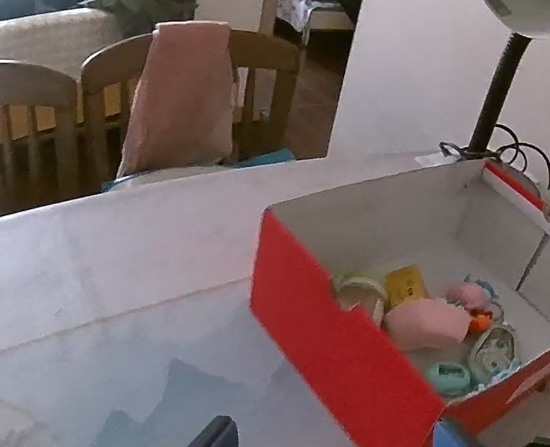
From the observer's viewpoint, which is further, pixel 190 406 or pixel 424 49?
pixel 424 49

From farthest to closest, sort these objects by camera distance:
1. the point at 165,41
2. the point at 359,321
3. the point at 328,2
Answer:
1. the point at 328,2
2. the point at 165,41
3. the point at 359,321

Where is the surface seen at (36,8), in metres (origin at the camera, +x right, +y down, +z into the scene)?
(-0.909, -0.834, 1.761)

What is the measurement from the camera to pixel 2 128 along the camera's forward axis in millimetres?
1547

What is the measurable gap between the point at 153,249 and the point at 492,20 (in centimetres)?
70.1

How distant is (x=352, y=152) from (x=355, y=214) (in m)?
0.811

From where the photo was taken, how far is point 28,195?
1.653 m

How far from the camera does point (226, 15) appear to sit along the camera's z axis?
198.7 cm

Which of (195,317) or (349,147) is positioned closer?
(195,317)

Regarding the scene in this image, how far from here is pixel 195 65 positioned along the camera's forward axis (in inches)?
38.58

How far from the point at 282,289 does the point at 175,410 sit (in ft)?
0.396

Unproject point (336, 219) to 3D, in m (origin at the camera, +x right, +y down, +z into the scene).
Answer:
(0.052, -0.004, 0.455)

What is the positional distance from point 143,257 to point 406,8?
793 millimetres

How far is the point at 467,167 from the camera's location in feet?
1.721

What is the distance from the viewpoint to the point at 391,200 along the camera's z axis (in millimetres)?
488

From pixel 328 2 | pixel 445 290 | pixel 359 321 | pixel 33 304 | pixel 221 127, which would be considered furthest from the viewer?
pixel 328 2

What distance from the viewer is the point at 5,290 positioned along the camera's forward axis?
1.452 feet

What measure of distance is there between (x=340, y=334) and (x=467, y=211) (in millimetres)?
281

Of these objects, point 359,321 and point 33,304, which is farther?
point 33,304

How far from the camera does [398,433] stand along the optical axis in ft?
1.047

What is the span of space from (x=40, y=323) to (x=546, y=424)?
443 millimetres

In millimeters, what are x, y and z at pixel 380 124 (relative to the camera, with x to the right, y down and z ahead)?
(227, -222, 1146)

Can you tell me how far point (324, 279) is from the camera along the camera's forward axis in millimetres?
349
